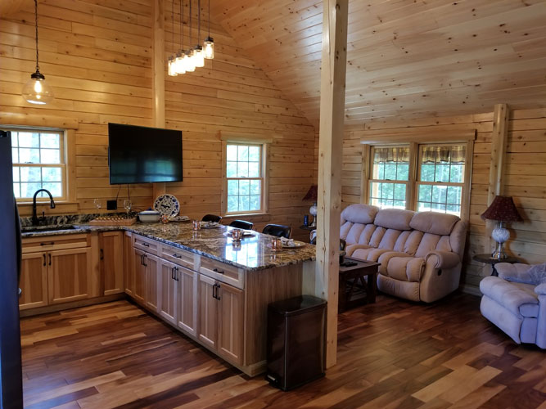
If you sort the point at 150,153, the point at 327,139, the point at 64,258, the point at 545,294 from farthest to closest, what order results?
the point at 150,153
the point at 64,258
the point at 545,294
the point at 327,139

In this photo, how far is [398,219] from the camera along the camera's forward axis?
18.6ft

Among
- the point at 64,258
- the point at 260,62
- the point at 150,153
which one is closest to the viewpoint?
the point at 64,258

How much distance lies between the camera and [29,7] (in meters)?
4.47

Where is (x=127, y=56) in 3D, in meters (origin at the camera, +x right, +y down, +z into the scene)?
(-1.79, -1.83, 5.24)

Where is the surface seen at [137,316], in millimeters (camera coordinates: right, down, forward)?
(-1362, 1127, 4301)

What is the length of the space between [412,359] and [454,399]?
0.60m

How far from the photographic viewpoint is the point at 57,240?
169 inches

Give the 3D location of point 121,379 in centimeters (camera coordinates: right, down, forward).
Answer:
(-108, 125, 303)

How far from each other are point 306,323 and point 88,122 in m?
3.59

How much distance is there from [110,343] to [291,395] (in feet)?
5.57

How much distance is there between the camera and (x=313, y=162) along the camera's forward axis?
7.31 metres

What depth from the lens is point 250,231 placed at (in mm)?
4273

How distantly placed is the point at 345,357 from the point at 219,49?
444 cm

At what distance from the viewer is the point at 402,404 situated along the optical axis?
277 cm

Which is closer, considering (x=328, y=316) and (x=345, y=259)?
(x=328, y=316)

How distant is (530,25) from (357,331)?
3098 mm

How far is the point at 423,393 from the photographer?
2924mm

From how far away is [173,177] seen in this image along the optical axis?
5457 mm

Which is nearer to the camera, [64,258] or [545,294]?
[545,294]

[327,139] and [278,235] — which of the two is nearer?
[327,139]

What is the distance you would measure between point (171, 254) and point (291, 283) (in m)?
1.20

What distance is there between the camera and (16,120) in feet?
14.6
